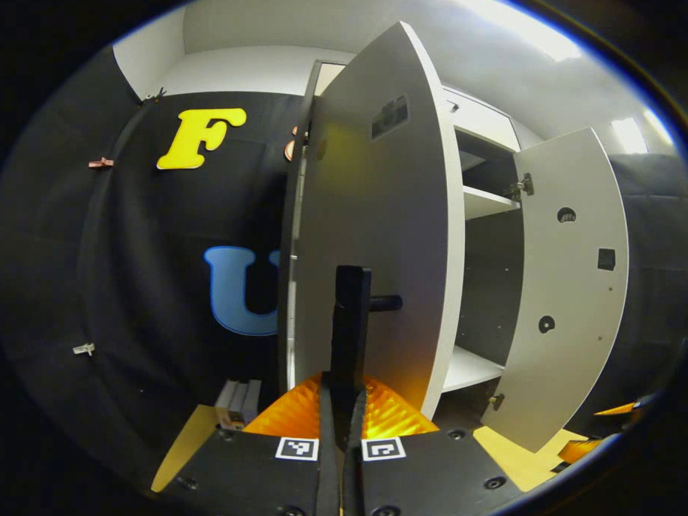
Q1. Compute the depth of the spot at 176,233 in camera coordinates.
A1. 21.2 in or so.

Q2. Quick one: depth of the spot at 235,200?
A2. It's 23.2 in away.

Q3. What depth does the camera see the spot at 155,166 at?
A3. It's about 20.3 in away.

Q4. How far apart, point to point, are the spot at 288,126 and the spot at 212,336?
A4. I'd say 29.4 in.

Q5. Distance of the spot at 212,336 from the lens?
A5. 22.0 in.

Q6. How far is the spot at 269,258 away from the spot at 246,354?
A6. The distance is about 12.4 in.

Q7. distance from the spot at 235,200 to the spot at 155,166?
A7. 12.6 in

